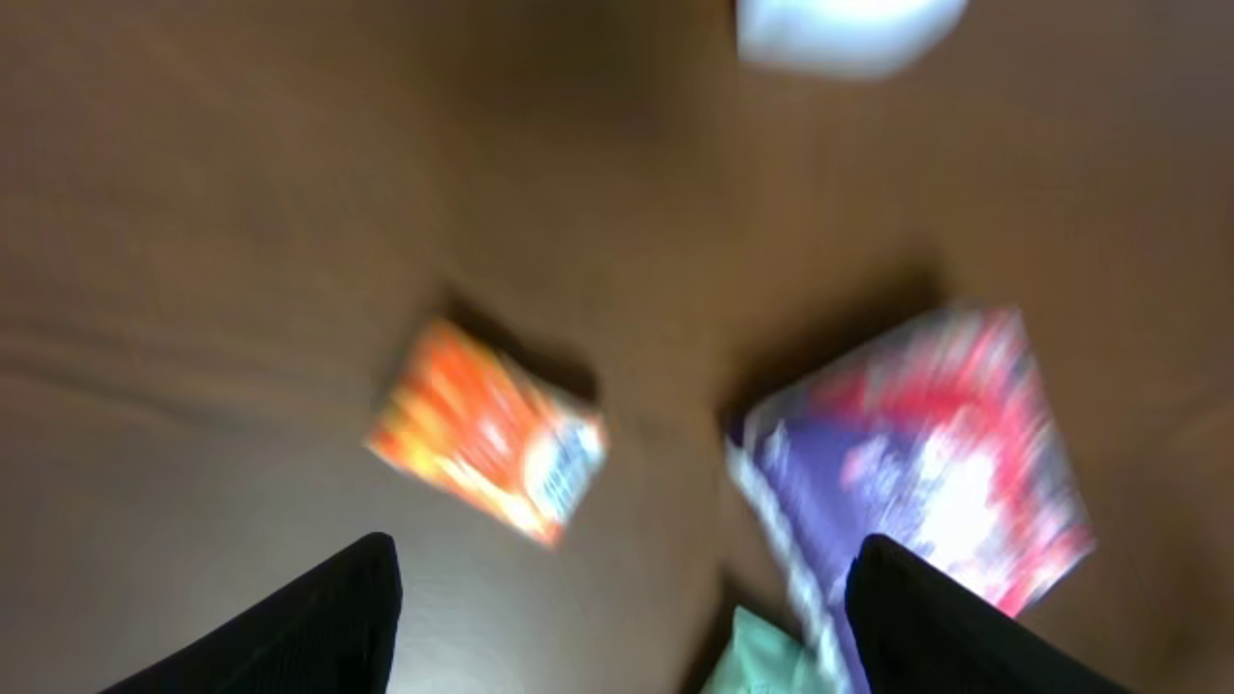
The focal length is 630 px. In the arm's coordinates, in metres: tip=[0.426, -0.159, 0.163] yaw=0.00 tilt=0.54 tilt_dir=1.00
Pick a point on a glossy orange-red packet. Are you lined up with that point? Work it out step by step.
Glossy orange-red packet: pixel (477, 430)
Spot straight below the gripper: (504, 437)
Offset right in the picture ≈ -0.010 m
Offset up in the picture ≈ 0.002 m
Picture right, in the arm's axes = (cos(yaw), sin(yaw)) = (cos(0.00), sin(0.00)) = (1.000, 0.000)
Picture up, in the arm's axes = (-sin(yaw), cos(yaw)) = (0.000, 1.000)
Move = offset right × picture right + offset up × picture up = -0.010 × (1.000, 0.000) + 0.002 × (0.000, 1.000) = (-0.010, 0.002) m
Target = tip + move = (0.426, -0.159) + (-0.010, 0.002) = (0.416, -0.157) m
Length of the move = √((-0.010)² + 0.002²) = 0.010 m
Lined up (within 0.02 m)? 0.010 < 0.02, so yes
